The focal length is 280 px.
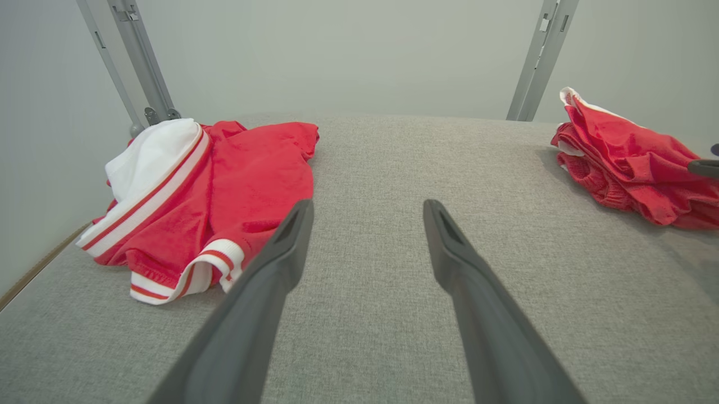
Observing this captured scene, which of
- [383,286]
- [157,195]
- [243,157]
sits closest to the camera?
[383,286]

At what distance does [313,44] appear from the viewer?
26.95 inches

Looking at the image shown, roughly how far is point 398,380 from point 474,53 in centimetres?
73.1

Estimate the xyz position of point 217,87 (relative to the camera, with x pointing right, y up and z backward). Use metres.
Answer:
(-0.401, 0.301, -0.771)

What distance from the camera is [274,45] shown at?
2.272 feet

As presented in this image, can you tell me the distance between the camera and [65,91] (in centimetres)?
51.3

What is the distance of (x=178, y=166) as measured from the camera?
24.9 centimetres

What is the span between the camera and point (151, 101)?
30.39 inches

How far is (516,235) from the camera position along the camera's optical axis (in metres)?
0.23

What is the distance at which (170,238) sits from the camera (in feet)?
0.69

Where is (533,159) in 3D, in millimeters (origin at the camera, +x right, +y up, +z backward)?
(211, 41, -327)

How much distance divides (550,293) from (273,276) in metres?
0.20

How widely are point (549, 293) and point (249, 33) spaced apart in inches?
31.23

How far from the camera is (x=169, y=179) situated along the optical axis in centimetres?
23.9

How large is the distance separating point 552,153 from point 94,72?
88.6 cm

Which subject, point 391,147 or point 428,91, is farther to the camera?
point 428,91

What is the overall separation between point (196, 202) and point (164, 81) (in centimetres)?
76.1

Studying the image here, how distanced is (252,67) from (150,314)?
2.309 feet

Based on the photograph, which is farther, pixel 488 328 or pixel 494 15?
pixel 494 15

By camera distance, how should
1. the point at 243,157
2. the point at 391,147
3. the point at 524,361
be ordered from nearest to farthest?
the point at 524,361 → the point at 243,157 → the point at 391,147

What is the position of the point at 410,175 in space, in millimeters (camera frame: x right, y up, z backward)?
(56, 18, -297)

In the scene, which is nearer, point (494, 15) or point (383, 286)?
point (383, 286)

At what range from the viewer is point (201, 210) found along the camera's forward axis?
0.22 metres
